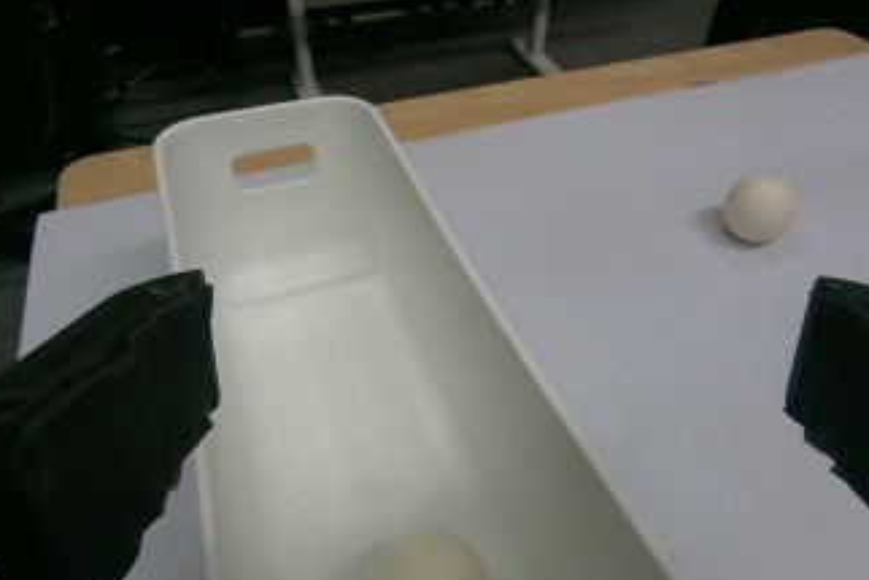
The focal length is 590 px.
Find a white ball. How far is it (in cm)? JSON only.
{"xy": [759, 209], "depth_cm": 33.5}
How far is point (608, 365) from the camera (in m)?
0.287
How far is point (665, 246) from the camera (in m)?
0.352
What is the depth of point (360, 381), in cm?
27.7
